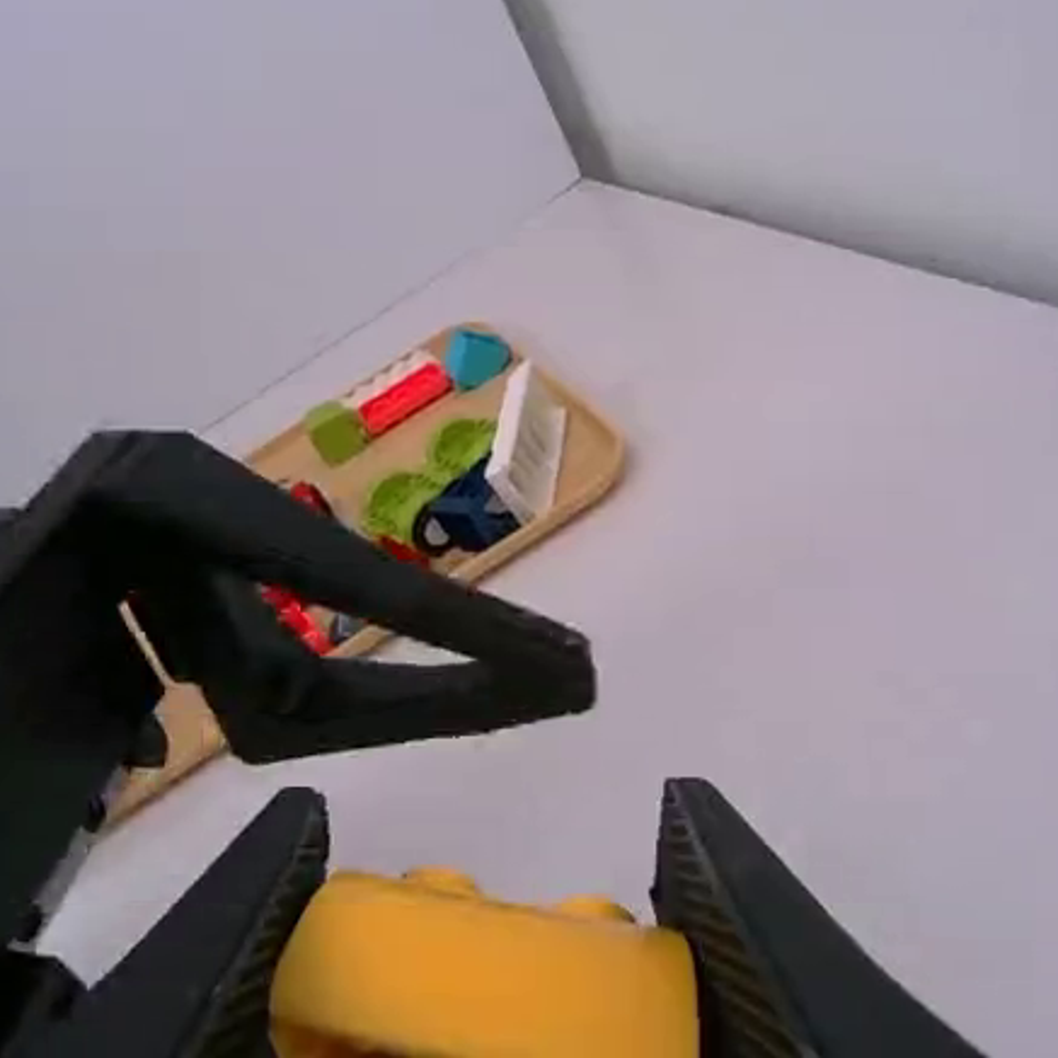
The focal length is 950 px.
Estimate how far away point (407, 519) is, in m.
0.489
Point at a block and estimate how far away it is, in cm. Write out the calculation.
Pixel: (475, 357)
Endpoints: (447, 370), (502, 339)
Apparent span = sqrt((502 - 447)^2 + (370 - 339)^2) = 63 px
Physical span ≈ 4.1 cm
Depth = focal length * physical span / apparent span = 950 * 4.1 / 63 = 61.8 cm
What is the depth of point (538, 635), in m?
0.139
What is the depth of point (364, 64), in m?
0.735
